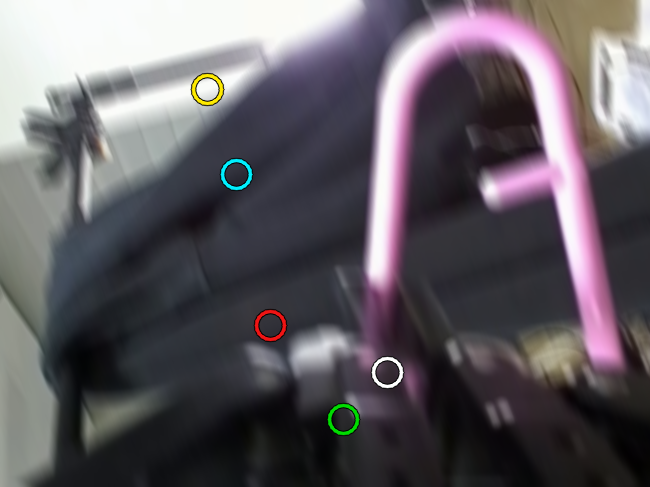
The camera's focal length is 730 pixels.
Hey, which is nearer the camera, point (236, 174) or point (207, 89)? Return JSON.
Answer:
{"estimate": "point (236, 174)"}
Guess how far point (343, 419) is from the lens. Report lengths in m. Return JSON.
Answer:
{"estimate_m": 0.104}
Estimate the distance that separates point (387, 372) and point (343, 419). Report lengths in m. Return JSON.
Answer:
{"estimate_m": 0.023}
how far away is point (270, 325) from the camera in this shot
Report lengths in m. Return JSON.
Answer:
{"estimate_m": 0.602}
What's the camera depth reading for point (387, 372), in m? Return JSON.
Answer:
{"estimate_m": 0.125}
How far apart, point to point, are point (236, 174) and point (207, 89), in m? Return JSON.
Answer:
{"estimate_m": 2.442}
